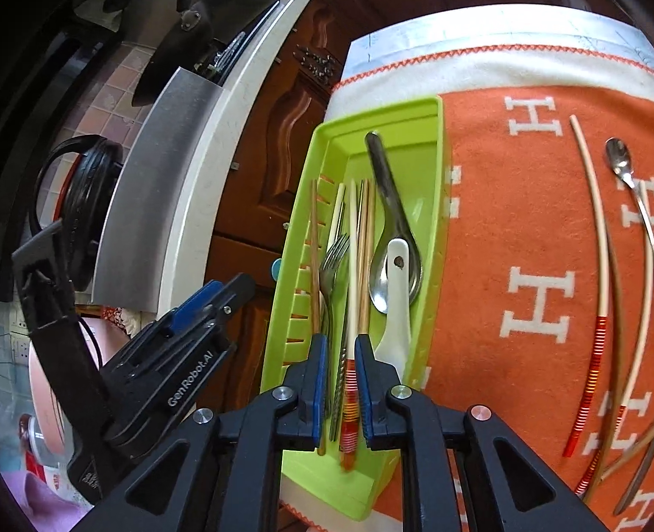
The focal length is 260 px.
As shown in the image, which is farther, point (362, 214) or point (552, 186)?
point (362, 214)

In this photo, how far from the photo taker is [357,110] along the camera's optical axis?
9.99 inches

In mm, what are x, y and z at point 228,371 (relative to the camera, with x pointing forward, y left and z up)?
(311, 133, -138)

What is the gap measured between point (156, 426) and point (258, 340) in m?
0.285

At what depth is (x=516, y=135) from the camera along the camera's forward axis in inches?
5.56

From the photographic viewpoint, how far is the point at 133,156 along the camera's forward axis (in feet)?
0.779

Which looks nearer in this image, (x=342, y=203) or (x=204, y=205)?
(x=342, y=203)

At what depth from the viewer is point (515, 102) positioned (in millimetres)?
141

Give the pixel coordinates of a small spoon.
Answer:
(622, 162)

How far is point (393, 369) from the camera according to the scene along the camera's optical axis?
0.092m

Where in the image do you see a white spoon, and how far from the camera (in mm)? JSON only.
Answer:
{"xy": [397, 294], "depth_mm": 155}

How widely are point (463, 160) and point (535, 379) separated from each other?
164mm

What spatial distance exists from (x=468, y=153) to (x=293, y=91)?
36.9 centimetres

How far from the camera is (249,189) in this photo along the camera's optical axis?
13.37 inches

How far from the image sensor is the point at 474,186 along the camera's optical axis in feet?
0.529

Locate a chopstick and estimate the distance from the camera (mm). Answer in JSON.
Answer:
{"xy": [349, 406], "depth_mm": 178}

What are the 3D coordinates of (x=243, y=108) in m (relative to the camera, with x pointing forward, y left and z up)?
(0.297, 0.116, 0.217)

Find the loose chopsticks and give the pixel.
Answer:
(600, 232)

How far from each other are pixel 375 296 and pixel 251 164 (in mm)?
267

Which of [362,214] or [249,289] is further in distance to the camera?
[362,214]

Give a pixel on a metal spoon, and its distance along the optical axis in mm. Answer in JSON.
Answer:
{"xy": [379, 284], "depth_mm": 183}

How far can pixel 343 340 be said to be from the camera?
0.199 metres

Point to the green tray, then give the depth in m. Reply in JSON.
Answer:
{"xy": [438, 226], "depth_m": 0.133}
